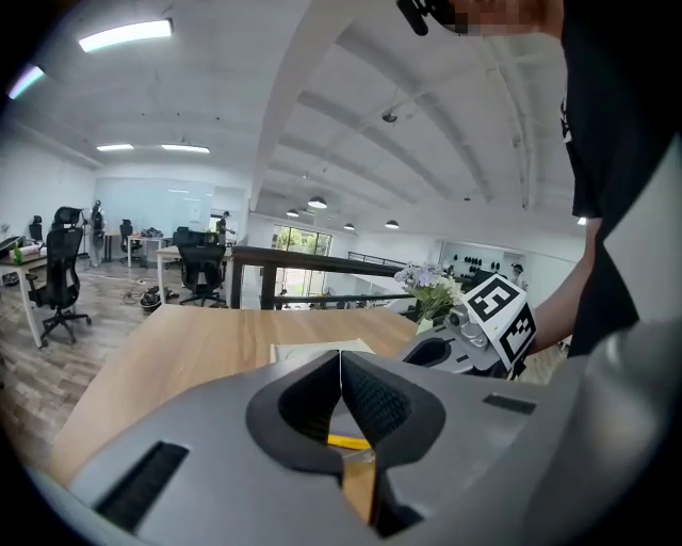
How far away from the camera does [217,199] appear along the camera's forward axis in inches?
150.84

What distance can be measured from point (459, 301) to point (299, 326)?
0.612 meters

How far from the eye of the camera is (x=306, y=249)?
6227 millimetres

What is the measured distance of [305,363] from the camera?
0.085 meters

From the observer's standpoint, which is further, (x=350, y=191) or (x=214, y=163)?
(x=350, y=191)

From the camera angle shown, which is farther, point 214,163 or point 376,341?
point 214,163

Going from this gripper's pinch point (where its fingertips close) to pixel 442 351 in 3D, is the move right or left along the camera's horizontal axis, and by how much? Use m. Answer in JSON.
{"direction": "right", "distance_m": 0.127}

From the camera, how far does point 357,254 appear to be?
6853 millimetres

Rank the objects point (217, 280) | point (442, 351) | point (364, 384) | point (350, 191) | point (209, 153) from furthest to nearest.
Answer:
point (350, 191) → point (209, 153) → point (217, 280) → point (442, 351) → point (364, 384)

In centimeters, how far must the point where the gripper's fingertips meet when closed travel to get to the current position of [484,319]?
15.6

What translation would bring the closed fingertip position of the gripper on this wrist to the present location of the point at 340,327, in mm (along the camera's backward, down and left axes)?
(-549, 173, 8)

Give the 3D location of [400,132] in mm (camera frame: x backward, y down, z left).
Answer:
(-2663, -3014, -1268)

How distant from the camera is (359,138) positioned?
3.053 m

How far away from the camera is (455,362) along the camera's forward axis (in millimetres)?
149

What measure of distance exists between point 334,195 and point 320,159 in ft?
6.090

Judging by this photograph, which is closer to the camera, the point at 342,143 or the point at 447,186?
the point at 342,143

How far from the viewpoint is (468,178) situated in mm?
3281

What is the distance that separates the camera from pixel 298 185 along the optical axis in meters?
5.132

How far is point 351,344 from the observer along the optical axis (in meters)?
0.414

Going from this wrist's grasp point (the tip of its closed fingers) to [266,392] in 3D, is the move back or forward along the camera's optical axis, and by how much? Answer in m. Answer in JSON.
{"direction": "back", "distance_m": 0.055}

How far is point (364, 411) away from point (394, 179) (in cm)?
569.1

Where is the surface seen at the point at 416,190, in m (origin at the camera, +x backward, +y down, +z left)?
(-4.891, -2.893, -2.602)

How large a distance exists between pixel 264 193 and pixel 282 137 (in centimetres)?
265.6

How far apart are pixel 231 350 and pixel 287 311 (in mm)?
336

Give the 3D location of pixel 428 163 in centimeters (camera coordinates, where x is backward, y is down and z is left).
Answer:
(-343.1, -290.3, -231.6)

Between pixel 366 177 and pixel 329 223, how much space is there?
2.451m

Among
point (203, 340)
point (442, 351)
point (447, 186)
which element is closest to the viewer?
point (442, 351)
